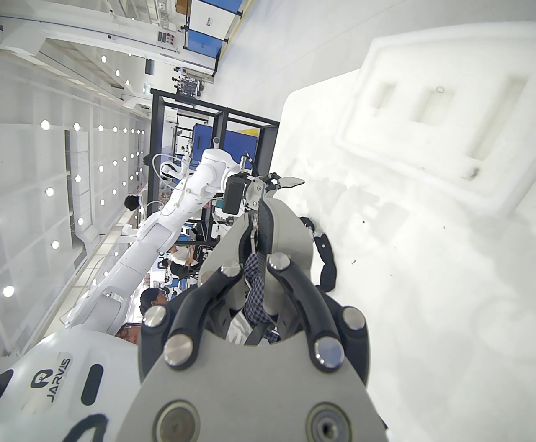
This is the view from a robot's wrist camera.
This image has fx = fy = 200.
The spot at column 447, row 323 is 0 cm above the work surface.
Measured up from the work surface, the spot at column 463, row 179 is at 3 cm.
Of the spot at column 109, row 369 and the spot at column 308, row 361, the spot at column 109, row 369 is higher.
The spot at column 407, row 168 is 4 cm above the work surface.
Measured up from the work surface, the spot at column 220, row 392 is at 33 cm.
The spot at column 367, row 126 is 3 cm above the work surface.
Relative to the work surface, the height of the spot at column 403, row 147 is 3 cm.
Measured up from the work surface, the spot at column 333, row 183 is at 0 cm.
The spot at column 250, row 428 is 33 cm above the work surface.
